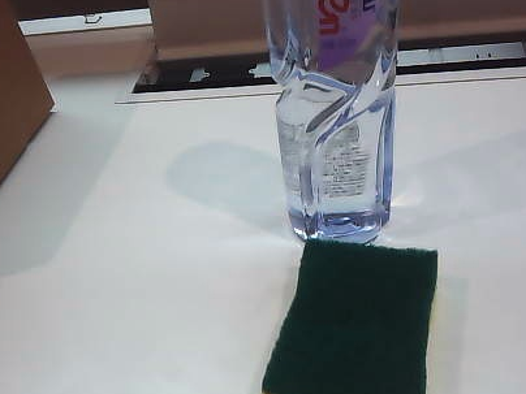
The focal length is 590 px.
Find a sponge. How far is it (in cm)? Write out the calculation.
Pixel: (345, 371)
Edges: (278, 340), (424, 354)
Size in pixels = sqrt((424 - 278)**2 + (354 - 340)**2) = 147 px
Actual size ~ 6.6 cm
Depth = focal length * actual size / size in pixels = 590 * 6.6 / 147 = 26.5 cm
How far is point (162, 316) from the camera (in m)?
0.34
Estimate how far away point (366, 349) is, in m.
0.27
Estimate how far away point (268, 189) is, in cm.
40.8
